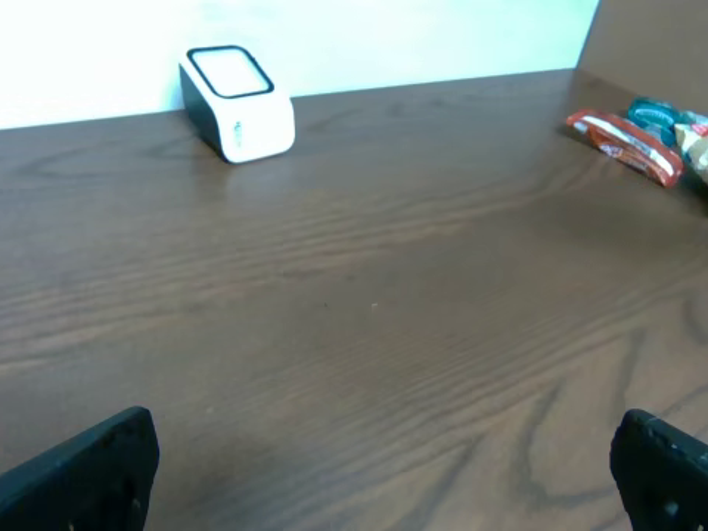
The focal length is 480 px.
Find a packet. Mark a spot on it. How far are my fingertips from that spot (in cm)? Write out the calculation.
Where the fingertips would meet: at (376, 435), depth ~ 9.5 cm
Packet: at (629, 145), depth ~ 61.5 cm
Forward = object depth - fingertip depth = 61.5 - 9.5 = 52.0 cm
Right of the fingertips ~ 32.2 cm
Down from the fingertips ~ -19.0 cm
Total distance = sqrt(forward**2 + right**2 + down**2) = sqrt(52.0**2 + 32.2**2 + (-19.0)**2) = 64.0 cm
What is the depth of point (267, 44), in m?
0.614
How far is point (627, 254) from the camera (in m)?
0.491
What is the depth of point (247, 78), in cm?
51.4
